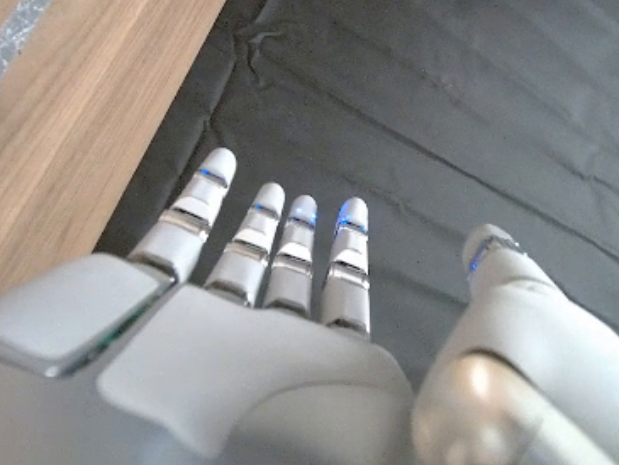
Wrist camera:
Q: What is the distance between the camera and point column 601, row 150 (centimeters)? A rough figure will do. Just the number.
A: 60
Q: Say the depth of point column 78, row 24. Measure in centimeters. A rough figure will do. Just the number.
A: 24
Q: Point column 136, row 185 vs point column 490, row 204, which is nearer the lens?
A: point column 136, row 185
